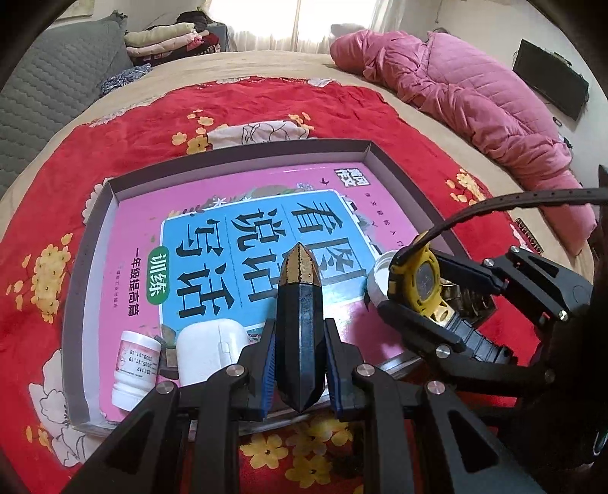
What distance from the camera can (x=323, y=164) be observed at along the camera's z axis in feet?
0.803

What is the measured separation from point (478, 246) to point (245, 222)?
26.3 cm

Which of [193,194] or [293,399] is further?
[193,194]

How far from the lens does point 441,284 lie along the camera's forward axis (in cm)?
13.5

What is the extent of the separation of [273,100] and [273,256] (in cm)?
37.0

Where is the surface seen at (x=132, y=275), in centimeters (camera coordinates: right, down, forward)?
(-13.3, 0.8, 14.8)

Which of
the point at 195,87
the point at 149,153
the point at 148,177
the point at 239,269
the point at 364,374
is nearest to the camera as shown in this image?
the point at 364,374

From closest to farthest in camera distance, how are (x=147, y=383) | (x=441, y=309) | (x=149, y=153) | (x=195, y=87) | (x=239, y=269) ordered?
(x=147, y=383), (x=441, y=309), (x=239, y=269), (x=149, y=153), (x=195, y=87)

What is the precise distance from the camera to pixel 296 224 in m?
0.191

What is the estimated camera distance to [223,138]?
25.3 cm

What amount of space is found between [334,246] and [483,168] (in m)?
0.498

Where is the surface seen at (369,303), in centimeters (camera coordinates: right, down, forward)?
(4.8, 2.7, 15.9)

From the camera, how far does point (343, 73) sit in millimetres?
687

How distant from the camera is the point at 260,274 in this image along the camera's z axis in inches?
6.37

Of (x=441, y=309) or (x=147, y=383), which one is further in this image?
(x=441, y=309)

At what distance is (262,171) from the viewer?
0.226 meters

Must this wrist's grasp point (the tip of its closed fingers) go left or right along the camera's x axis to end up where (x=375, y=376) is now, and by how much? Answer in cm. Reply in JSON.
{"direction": "right", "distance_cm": 2.7}

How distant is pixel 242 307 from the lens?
147 millimetres

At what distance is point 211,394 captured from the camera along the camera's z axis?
64mm

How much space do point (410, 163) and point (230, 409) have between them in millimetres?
358

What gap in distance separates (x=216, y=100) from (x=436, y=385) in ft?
1.592

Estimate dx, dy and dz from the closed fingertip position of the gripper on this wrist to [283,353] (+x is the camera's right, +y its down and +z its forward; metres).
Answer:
(-0.008, 0.005, -0.031)

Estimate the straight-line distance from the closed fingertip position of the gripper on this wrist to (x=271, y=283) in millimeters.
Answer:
42

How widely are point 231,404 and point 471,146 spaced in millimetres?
749

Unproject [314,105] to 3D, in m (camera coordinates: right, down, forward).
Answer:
(0.024, -0.311, 0.374)

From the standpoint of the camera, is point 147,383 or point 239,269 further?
point 239,269

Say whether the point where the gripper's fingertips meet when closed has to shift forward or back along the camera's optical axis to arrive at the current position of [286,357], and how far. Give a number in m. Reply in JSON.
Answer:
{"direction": "back", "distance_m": 0.033}
